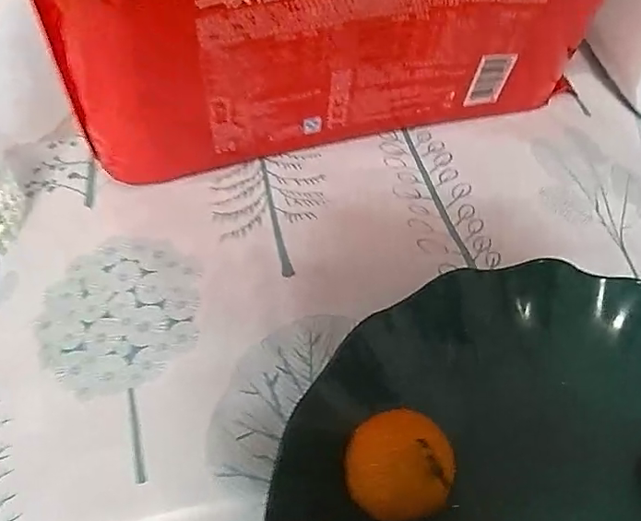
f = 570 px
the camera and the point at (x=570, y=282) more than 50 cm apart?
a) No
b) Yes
a)
